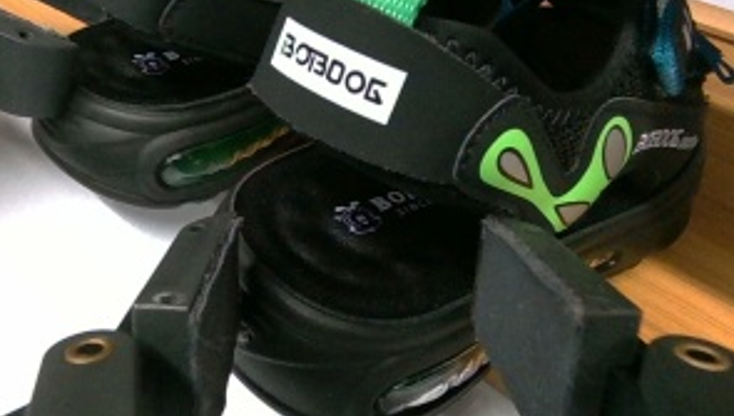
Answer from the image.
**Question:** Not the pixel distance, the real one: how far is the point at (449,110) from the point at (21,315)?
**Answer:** I get 5.6 inches.

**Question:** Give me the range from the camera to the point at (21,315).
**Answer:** About 6.1 inches.

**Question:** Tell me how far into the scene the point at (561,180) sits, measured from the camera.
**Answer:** That's 4.1 inches.

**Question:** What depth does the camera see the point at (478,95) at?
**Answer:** Close to 3.8 inches.

